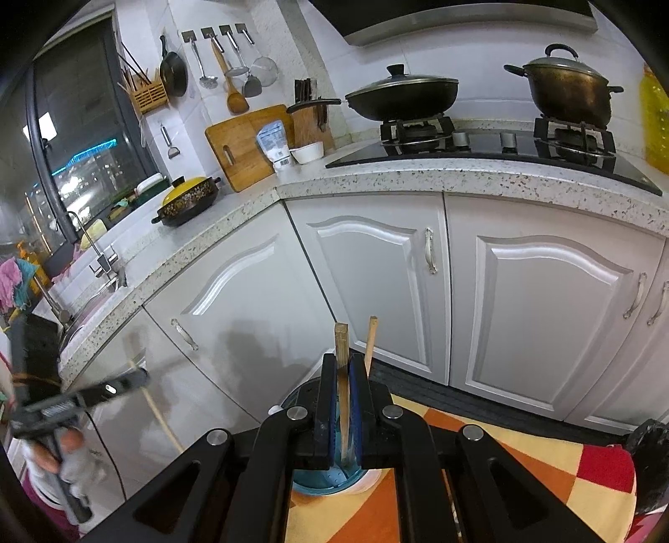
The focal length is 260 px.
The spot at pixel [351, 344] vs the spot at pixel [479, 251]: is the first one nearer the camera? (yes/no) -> no
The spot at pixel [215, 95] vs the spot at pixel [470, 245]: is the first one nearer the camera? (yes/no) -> no
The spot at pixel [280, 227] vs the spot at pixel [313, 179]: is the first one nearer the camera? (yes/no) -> no
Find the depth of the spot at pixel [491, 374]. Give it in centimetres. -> 61.2
